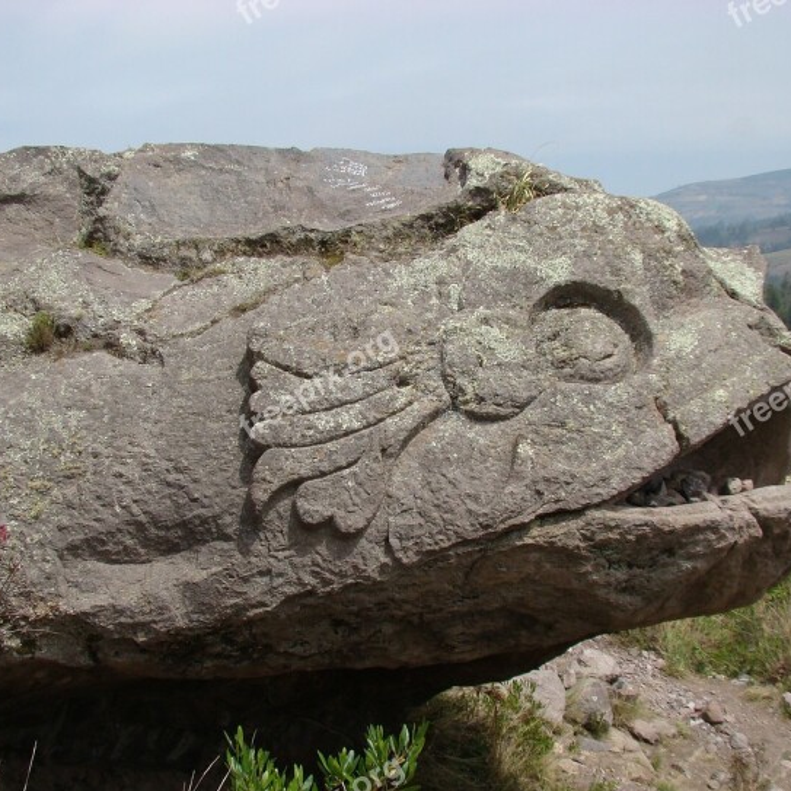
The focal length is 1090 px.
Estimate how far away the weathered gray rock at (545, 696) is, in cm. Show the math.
Edges: (528, 673), (562, 723)
Real size ≈ 28.0 cm
Size in pixels = √((562 − 528)² + (723 − 673)²) = 60 px
Depth = focal length × real size / size in pixels = 1090 × 28.0 / 60 = 508.7 cm
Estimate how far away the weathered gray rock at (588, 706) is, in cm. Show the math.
Edges: (594, 677), (594, 735)
Real size ≈ 26.6 cm
Size in pixels = 735 − 677 = 58 px
Depth = focal length × real size / size in pixels = 1090 × 26.6 / 58 = 499.9 cm
